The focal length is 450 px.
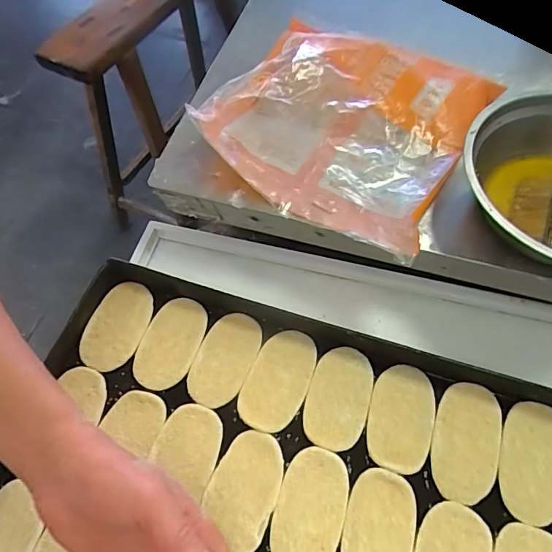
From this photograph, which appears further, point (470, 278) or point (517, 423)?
point (470, 278)

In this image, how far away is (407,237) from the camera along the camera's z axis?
450mm

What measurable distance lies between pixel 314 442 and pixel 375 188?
0.859 ft

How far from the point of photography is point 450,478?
0.416 metres

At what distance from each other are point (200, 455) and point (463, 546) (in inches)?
9.60

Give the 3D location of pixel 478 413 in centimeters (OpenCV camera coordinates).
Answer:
(19.7, 13.4, 44.0)

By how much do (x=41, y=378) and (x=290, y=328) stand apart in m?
0.248

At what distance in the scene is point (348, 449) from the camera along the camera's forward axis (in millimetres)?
431

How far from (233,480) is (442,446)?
0.652 ft

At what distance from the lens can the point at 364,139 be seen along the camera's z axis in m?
0.485

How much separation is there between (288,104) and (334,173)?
3.24 inches

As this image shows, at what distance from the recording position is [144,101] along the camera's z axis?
991 mm

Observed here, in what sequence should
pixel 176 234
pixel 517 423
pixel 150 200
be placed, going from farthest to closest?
pixel 150 200, pixel 176 234, pixel 517 423

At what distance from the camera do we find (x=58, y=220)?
1.672 meters

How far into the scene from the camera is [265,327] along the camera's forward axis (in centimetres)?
49.1

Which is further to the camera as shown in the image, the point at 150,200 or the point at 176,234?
the point at 150,200

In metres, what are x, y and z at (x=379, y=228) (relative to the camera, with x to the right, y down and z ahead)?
(0.105, -0.048, 0.460)

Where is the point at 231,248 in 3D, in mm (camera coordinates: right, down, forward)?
(-54, -33, 549)

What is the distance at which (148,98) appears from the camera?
3.225ft

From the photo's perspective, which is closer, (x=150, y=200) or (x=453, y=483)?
(x=453, y=483)

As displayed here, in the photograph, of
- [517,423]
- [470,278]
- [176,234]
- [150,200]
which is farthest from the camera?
[150,200]

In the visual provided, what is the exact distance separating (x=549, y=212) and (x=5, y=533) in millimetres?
595

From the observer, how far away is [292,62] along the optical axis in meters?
0.477
